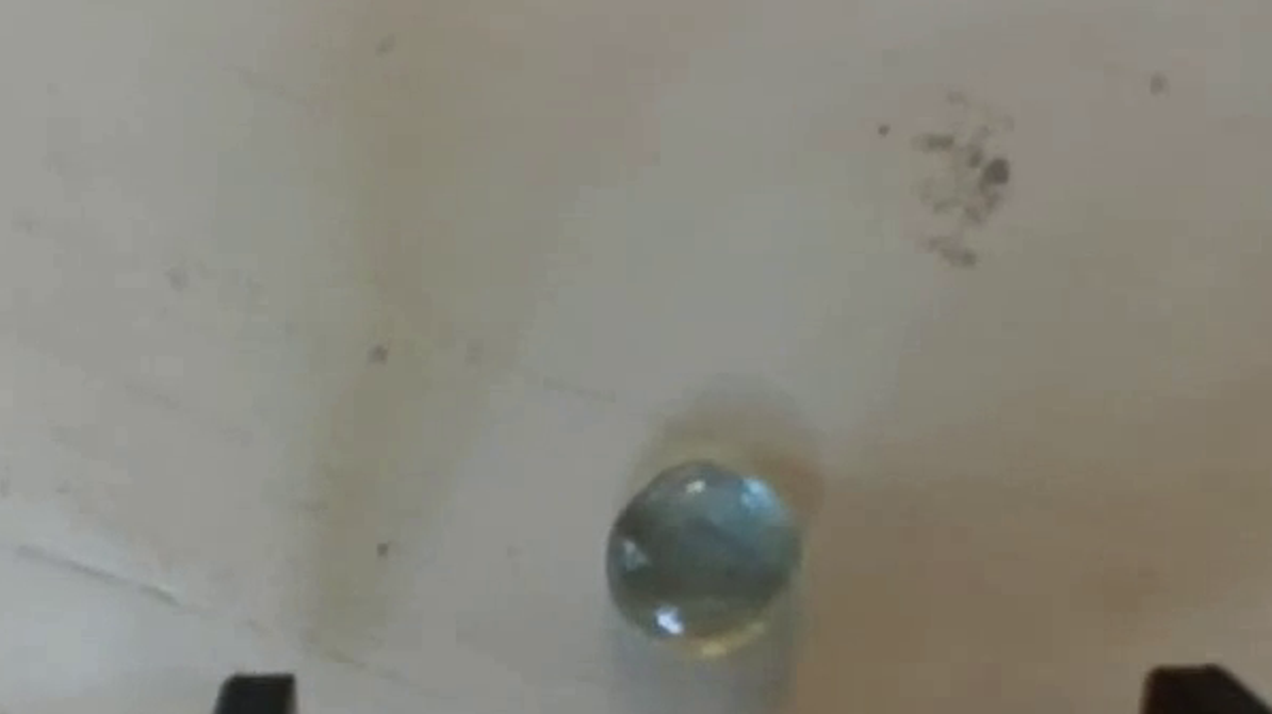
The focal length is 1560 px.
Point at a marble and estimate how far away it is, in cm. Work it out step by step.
Position in the image: (706, 557)
Opposite edges: (667, 643), (737, 466)
Apparent size = √((737 − 667)² + (643 − 466)²) = 190 px
True size ≈ 2.0 cm
Distance from the camera = focal length × true size ÷ apparent size = 1560 × 2.0 ÷ 190 = 16.4 cm
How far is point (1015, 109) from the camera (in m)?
0.152
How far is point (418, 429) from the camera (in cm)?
16.0
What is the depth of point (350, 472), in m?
0.162
